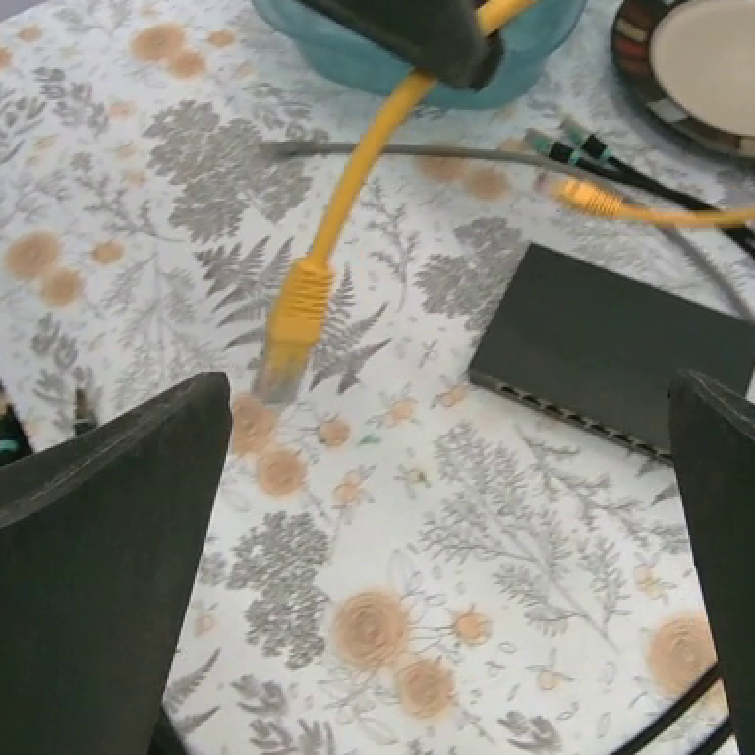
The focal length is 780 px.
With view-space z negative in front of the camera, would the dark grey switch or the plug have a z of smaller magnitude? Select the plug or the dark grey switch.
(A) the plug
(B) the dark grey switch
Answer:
(A) the plug
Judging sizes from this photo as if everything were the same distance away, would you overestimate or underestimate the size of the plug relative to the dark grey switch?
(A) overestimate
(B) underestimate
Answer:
(A) overestimate
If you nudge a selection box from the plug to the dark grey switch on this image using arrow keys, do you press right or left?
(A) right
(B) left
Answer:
(A) right
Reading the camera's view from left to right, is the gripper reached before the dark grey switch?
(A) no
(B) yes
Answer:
(B) yes
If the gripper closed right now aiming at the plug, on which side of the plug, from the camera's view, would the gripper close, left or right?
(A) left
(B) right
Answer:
(B) right
